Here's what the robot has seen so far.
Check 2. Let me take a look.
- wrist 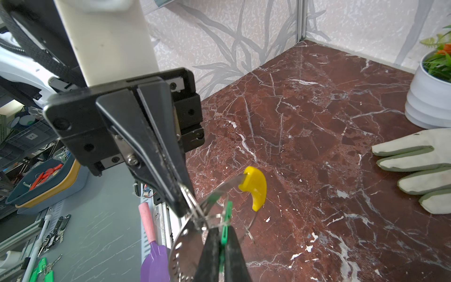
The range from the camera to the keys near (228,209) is 8.7 cm.
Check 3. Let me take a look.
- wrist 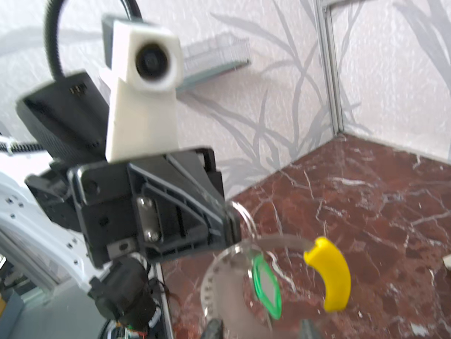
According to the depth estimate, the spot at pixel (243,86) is 77.2 cm from the camera.
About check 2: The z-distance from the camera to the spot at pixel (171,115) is 9.7 cm.
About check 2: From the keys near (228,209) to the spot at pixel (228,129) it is 46.0 cm.
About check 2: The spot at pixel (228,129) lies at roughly 54.1 cm from the camera.
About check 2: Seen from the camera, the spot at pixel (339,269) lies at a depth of 26.6 cm.
